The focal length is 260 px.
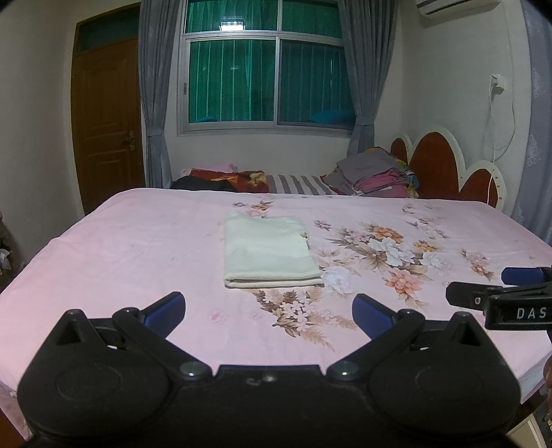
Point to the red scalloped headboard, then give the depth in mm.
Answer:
[435, 165], 1525 mm

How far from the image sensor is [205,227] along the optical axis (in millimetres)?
632

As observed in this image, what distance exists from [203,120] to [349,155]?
1.337 metres

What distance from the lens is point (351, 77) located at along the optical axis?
1842 mm

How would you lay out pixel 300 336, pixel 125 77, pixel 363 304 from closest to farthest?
pixel 363 304 < pixel 300 336 < pixel 125 77

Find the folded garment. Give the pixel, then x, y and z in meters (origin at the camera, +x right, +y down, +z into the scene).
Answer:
(269, 253), at (-0.004, 0.035, 0.466)

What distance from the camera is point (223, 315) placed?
0.357m

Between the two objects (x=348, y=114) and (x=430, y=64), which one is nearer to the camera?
(x=430, y=64)

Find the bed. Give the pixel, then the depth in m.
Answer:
(138, 248), 0.514 m

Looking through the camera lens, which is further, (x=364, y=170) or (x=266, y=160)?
(x=266, y=160)

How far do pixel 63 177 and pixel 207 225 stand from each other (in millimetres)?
2349

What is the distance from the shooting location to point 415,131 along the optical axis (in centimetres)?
180.3

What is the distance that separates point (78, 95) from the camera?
1.667 m

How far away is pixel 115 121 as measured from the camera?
185.0cm

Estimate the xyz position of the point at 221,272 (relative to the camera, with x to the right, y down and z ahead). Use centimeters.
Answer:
(-9.1, 6.9, 45.7)

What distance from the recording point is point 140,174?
2.081 m

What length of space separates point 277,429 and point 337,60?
2.511 m

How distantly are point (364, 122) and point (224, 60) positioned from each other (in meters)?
1.339

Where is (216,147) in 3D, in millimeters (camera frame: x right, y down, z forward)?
(-479, -752, 2094)

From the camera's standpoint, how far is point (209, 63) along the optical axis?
71.40 inches
